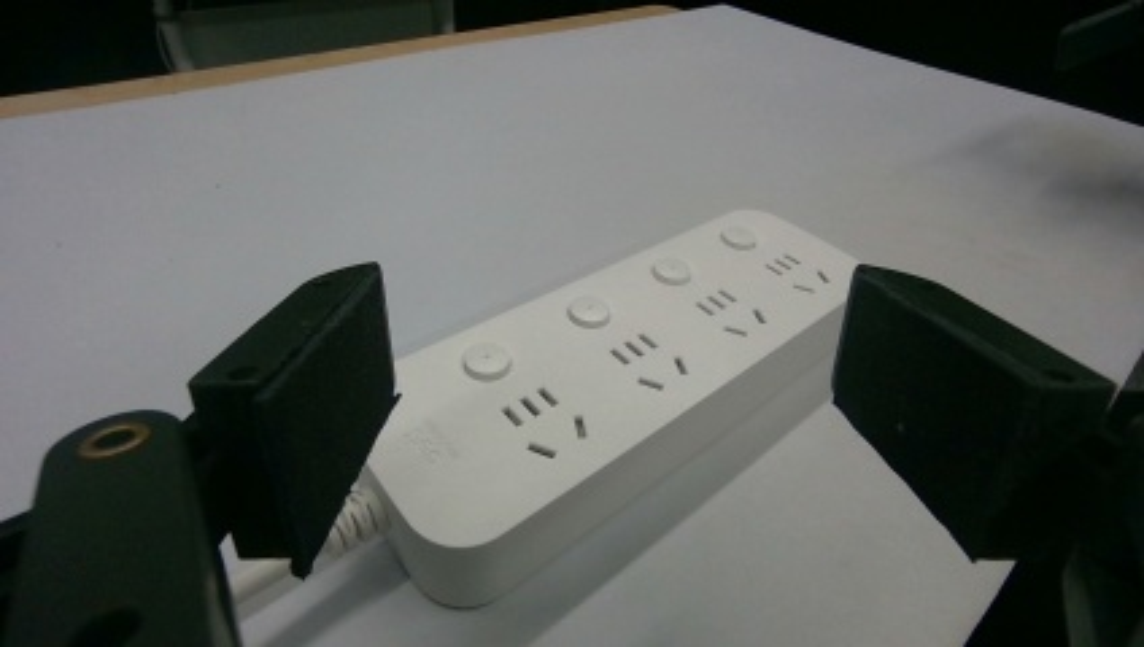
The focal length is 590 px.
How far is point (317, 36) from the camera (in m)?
1.72
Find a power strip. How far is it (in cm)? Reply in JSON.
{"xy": [581, 392], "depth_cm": 17.7}
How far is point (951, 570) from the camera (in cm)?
17.3
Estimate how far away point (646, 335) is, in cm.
19.9
